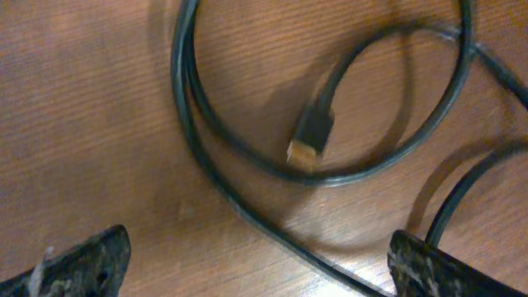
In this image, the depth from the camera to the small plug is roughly 0.125 meters.
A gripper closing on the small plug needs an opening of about 0.016 meters.
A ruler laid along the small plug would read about 0.031 meters.
